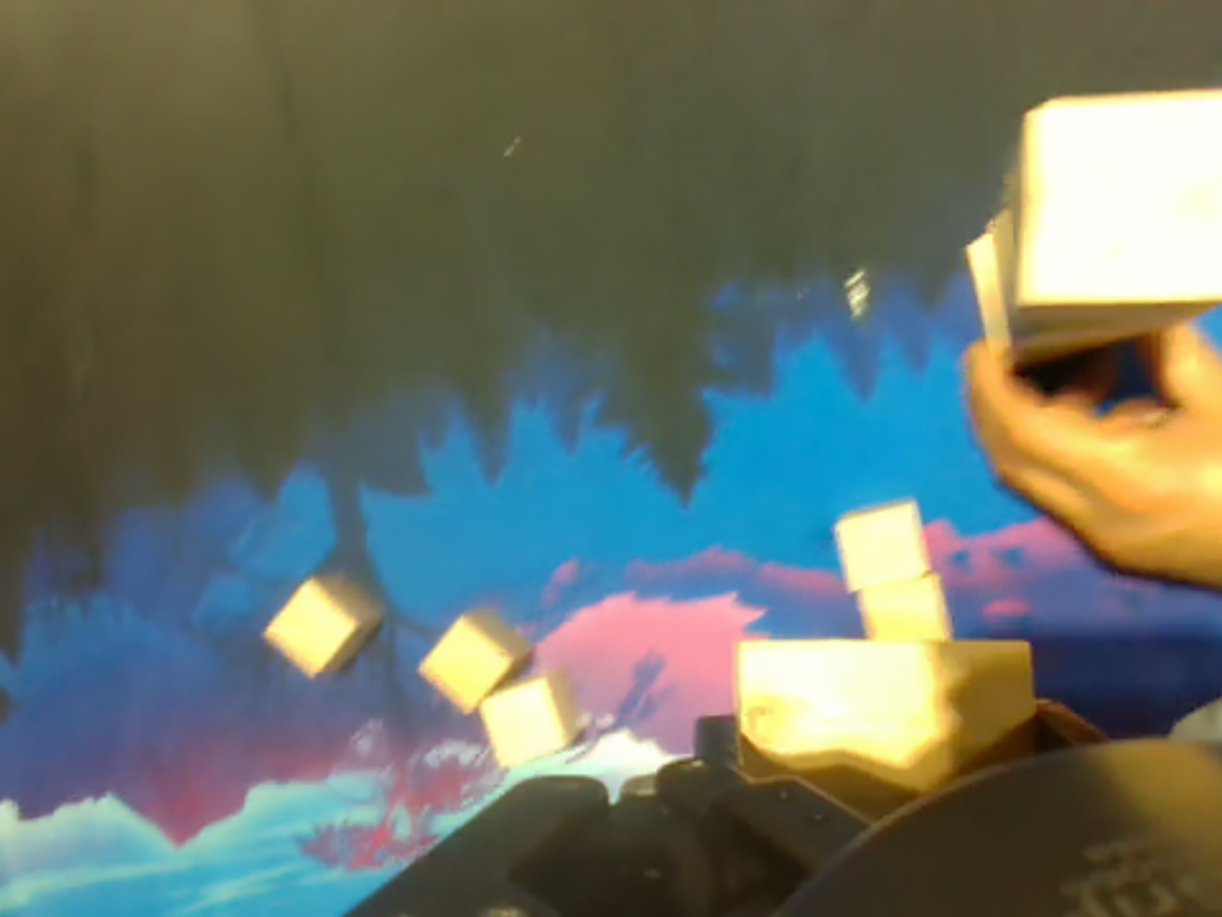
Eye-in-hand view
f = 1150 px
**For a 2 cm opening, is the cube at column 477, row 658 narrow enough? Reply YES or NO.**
NO

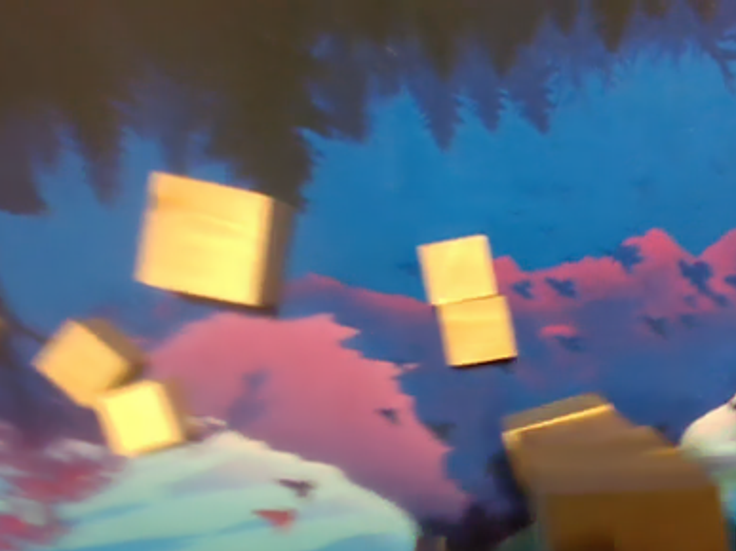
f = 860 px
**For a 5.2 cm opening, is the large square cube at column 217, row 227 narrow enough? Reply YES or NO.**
NO

